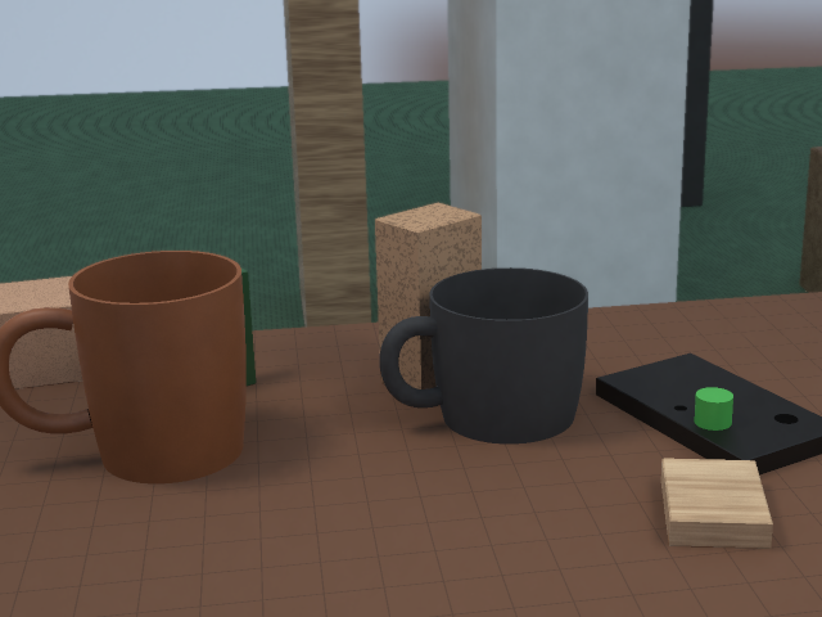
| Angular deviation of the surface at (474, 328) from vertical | 0° |
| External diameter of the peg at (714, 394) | 0.019 m |
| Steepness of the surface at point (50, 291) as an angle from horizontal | 0° |
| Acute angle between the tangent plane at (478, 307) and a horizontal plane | 88° |
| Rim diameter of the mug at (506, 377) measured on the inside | 0.079 m |
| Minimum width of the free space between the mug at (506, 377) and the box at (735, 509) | 0.067 m |
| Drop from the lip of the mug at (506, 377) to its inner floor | 0.062 m |
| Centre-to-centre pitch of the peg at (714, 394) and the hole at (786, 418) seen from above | 0.038 m |
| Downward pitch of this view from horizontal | 20° |
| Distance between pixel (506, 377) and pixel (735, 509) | 0.135 m |
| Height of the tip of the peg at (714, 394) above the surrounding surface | 0.015 m |
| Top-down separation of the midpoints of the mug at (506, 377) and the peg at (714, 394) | 0.109 m |
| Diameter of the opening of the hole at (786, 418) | 0.012 m |
